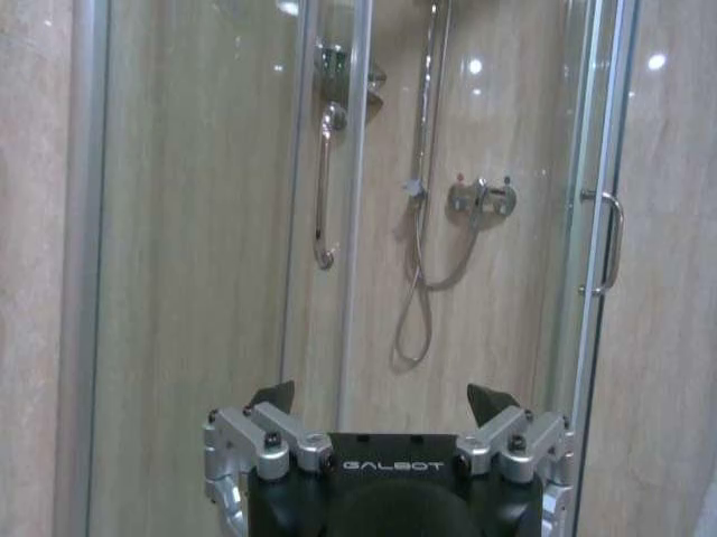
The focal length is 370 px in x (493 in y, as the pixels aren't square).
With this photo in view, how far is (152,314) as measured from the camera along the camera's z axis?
615 millimetres

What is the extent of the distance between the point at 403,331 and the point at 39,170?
94.3cm

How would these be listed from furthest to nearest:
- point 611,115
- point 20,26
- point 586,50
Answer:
point 586,50 > point 611,115 > point 20,26

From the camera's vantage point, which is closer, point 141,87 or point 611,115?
point 141,87

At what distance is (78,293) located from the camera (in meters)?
0.581

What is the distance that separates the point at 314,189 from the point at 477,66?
0.922 meters

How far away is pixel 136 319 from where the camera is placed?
630 millimetres

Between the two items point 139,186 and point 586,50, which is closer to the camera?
point 139,186

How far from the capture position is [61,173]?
0.558 meters

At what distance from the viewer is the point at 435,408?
3.855 ft

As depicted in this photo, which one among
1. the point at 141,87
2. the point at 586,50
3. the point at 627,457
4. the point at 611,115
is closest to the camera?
the point at 141,87

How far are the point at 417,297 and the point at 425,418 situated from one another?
11.72 inches

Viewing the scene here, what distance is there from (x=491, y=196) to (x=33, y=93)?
1045 millimetres

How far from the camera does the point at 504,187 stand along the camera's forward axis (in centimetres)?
111.2

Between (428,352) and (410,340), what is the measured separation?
0.065m

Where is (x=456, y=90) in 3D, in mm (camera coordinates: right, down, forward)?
(301, -442, 1176)

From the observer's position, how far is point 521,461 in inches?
4.88

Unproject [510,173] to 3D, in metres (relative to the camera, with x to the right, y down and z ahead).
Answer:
(0.453, -0.229, 1.123)

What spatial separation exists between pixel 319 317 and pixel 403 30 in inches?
39.62

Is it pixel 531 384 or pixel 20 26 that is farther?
pixel 531 384

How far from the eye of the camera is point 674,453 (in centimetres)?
98.8

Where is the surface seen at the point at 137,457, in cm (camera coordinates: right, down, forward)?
(-38.4, 23.5, 61.9)

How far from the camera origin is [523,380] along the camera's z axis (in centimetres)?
109.4
